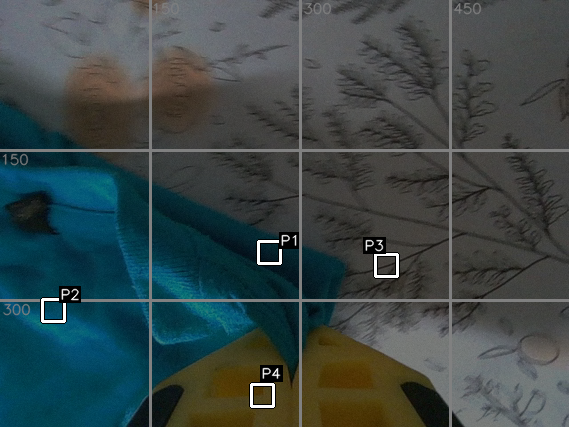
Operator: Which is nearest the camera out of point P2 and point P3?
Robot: Point P3
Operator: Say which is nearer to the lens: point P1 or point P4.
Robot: Point P4
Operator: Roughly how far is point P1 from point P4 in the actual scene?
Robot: Around 5.9 cm
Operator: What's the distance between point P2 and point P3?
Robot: Around 13.6 cm
